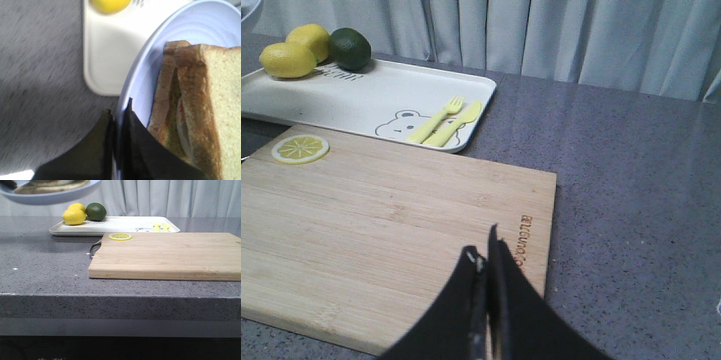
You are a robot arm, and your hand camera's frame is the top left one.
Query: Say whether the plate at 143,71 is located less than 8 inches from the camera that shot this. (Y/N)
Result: Y
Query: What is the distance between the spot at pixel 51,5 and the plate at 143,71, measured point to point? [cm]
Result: 18.8 centimetres
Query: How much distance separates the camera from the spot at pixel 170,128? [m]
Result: 0.157 metres
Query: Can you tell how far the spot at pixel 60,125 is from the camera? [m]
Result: 0.234 metres
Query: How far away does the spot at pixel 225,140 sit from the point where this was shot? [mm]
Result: 137 millimetres
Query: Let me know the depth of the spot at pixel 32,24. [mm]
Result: 243 millimetres
